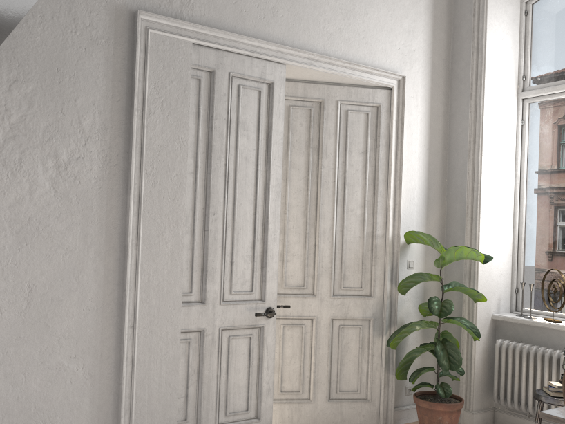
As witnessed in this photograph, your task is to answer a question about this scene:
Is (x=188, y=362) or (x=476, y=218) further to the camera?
(x=476, y=218)

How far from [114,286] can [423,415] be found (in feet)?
8.70

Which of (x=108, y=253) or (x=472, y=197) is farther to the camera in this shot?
(x=472, y=197)

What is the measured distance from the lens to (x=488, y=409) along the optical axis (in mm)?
5285

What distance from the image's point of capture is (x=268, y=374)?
175 inches

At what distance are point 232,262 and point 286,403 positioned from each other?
1.40 m

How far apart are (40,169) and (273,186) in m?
1.66

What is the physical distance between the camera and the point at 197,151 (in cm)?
414

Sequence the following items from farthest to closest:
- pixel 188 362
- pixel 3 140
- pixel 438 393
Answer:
pixel 438 393
pixel 188 362
pixel 3 140

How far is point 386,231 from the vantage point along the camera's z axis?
202 inches

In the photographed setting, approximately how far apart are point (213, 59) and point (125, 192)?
112 cm

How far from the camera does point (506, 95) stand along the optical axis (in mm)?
5462

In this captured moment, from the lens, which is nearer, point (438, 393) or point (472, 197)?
point (438, 393)

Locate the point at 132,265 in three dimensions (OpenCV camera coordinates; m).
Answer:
(-0.94, 0.34, 3.83)

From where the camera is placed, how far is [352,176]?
201 inches

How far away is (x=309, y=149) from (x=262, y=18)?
1.13m

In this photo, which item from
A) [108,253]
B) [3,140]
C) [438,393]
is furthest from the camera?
[438,393]

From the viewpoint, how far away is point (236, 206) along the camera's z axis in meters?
4.32

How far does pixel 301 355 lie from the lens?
498 cm

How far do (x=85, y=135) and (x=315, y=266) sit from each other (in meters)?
2.18

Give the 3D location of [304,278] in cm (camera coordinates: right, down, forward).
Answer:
(18, 54, 500)

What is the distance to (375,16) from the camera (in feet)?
16.6

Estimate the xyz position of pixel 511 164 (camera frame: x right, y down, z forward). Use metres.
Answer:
(2.02, -0.41, 5.50)
